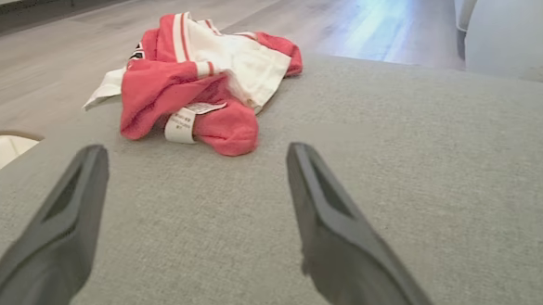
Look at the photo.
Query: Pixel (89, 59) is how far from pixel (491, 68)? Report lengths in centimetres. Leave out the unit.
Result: 127.8
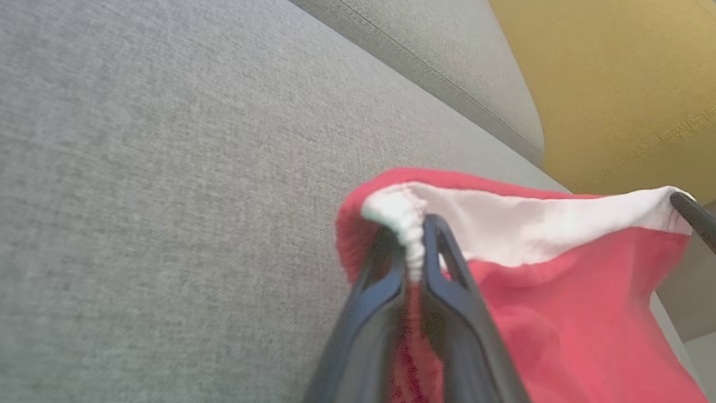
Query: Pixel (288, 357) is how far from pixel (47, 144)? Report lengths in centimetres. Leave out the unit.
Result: 8.6
